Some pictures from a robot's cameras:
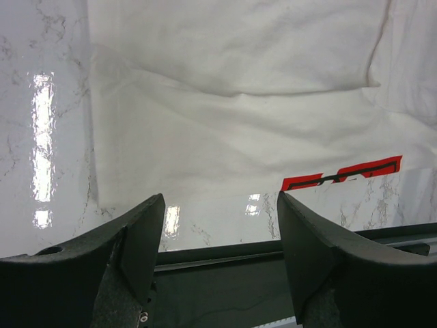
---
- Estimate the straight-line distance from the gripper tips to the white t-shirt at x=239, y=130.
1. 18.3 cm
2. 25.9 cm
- 1.
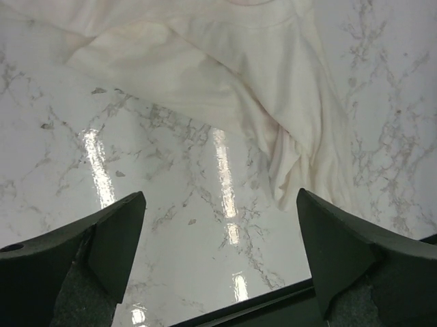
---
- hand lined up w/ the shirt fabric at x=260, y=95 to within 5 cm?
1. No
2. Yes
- 1.
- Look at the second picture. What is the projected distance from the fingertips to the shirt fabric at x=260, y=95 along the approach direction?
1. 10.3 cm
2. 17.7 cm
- 2.
